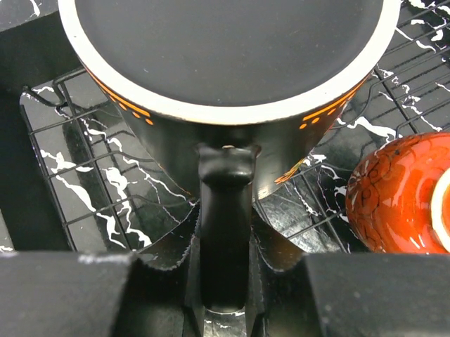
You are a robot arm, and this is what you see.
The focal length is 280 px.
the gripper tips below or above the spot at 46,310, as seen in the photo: above
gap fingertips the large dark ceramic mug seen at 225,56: 8.9 cm
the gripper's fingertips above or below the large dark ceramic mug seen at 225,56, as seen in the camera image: below
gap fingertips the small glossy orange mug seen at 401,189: 8.9 cm
